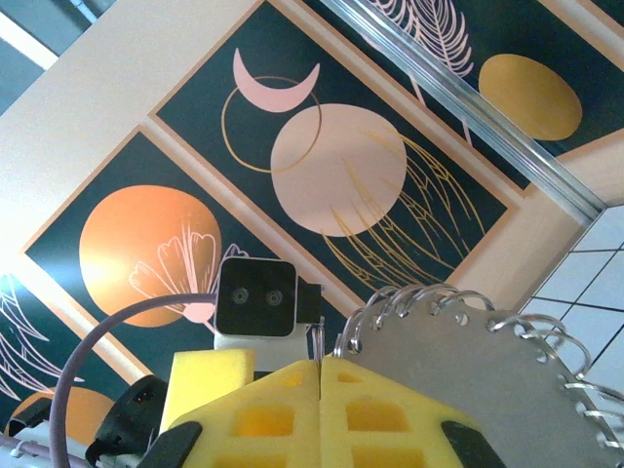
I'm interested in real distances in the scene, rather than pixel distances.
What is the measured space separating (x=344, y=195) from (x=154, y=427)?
0.546 meters

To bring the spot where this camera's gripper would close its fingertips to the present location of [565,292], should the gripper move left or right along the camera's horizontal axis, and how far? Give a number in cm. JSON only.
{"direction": "right", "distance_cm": 37.7}

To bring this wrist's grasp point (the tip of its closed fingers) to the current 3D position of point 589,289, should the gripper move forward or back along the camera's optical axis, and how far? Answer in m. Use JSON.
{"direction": "forward", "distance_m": 0.437}

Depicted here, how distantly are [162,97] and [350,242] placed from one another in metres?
0.446

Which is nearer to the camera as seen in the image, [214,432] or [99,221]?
[214,432]

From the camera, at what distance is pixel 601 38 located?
1.496ft

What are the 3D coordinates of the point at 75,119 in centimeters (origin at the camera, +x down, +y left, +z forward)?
(-22.2, 44.2, 71.4)

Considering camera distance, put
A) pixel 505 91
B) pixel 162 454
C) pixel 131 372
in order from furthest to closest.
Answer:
pixel 131 372 > pixel 505 91 > pixel 162 454

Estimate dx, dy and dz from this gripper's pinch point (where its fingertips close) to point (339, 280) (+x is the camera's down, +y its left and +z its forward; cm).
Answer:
(4.2, -4.9, 60.9)

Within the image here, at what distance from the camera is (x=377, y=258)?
27.76 inches

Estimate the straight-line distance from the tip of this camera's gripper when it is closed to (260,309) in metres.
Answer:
0.115

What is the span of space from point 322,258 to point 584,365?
41.4 centimetres

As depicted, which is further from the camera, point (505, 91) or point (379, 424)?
point (505, 91)

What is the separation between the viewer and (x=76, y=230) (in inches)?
27.71

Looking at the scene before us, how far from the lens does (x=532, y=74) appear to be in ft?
1.867

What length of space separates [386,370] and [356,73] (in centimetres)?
69.3

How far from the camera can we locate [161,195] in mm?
711

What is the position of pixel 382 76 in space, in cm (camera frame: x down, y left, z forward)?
(-30.6, -13.4, 72.7)

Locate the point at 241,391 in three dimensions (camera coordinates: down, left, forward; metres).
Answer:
(0.030, 0.014, 0.074)

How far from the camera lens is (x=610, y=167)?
1.975 ft

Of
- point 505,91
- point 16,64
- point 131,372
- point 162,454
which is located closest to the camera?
point 162,454

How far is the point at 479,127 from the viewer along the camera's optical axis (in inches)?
27.84

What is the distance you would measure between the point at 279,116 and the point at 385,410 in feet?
2.320

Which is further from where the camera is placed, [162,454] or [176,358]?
[176,358]

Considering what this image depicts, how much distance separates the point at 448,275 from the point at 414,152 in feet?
0.773

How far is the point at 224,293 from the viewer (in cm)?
20.3

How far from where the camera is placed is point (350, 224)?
0.710 metres
